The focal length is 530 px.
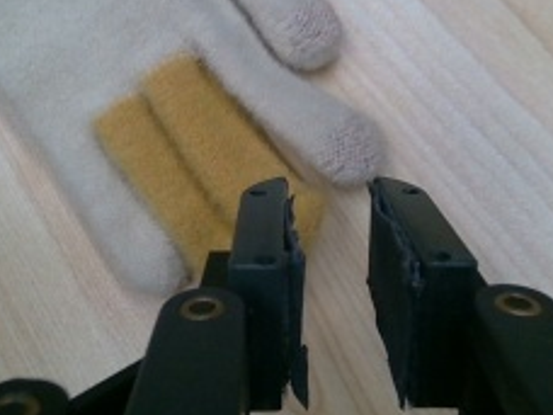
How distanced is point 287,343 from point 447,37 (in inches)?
4.59

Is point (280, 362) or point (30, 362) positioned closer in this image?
point (280, 362)

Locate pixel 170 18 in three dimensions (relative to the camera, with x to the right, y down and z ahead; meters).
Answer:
(-0.028, -0.051, 0.141)

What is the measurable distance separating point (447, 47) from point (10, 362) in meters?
0.15

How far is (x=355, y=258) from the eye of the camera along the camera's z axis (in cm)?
14.7

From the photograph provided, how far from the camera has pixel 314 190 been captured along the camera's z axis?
14.9cm

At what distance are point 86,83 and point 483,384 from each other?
0.397ft

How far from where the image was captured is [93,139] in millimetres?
143

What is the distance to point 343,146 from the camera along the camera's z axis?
14.7cm

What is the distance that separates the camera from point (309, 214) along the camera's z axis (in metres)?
0.14

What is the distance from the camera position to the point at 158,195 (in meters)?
0.14

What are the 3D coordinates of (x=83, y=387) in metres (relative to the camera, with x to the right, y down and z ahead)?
(-0.052, 0.048, 0.145)

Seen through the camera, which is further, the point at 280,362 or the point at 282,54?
the point at 282,54

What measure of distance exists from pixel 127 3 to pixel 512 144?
0.12m

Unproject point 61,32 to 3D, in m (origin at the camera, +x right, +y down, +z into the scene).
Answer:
(-0.058, -0.047, 0.141)

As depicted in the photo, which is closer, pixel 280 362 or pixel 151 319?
pixel 280 362

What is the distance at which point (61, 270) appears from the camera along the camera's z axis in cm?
15.0

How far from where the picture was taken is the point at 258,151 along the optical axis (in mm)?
142

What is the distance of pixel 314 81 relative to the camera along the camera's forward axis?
0.16m

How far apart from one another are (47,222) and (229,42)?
7.3 centimetres
